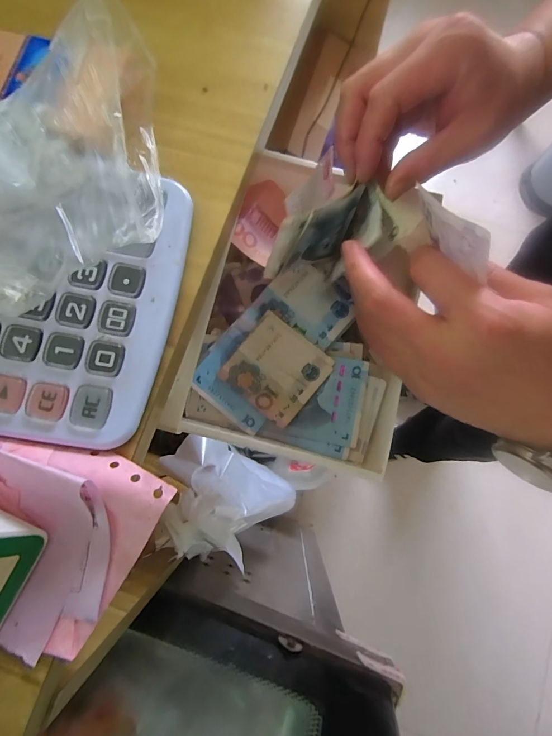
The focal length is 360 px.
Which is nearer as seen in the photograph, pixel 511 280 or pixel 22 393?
pixel 22 393

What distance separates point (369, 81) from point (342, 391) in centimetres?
20.7

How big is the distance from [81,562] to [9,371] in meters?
0.093

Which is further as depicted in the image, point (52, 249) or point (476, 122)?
point (476, 122)

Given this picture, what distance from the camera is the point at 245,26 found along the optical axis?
0.734ft

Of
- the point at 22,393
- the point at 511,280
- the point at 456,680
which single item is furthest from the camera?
the point at 456,680

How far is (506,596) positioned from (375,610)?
19.51 inches

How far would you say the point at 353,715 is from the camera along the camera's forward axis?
300mm

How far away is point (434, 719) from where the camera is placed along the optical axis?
106.0 cm

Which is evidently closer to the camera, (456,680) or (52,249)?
(52,249)

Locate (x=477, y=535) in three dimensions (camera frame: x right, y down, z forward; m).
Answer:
(0.835, 0.693, 1.484)

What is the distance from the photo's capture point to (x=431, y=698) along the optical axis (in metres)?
1.096

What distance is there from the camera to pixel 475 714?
107.1cm

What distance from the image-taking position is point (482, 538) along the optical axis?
58.13 inches

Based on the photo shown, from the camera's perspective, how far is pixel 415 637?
1243mm

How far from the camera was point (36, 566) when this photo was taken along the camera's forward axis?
6.31 inches

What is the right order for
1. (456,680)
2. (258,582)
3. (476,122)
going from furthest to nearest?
1. (456,680)
2. (258,582)
3. (476,122)

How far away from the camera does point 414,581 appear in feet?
4.560

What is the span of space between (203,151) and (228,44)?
78 millimetres

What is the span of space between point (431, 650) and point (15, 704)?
58.14 inches

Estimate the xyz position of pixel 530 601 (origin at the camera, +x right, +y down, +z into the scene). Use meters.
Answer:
(0.937, 0.861, 1.318)

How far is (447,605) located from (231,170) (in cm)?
163.7

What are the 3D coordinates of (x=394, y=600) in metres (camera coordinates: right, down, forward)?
(0.441, 0.865, 1.335)
